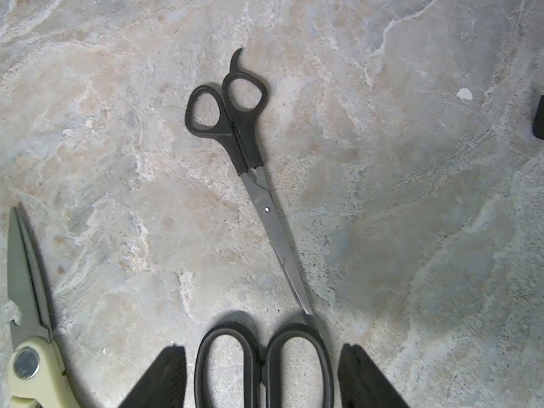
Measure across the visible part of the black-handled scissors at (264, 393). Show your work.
Actual size ≈ 7.1 cm
Opposite edges: (194, 393), (333, 393)
Size in pixels = 333 - 194 = 139 px
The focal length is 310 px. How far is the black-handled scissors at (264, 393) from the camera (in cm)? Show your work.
Distance from the camera = focal length * actual size / size in pixels = 310 * 7.1 / 139 = 15.8 cm
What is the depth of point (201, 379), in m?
0.161
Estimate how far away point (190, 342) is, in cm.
17.0
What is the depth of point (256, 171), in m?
0.182
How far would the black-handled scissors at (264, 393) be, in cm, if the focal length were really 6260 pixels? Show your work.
Distance from the camera = focal length * actual size / size in pixels = 6260 * 7.1 / 139 = 319.8 cm
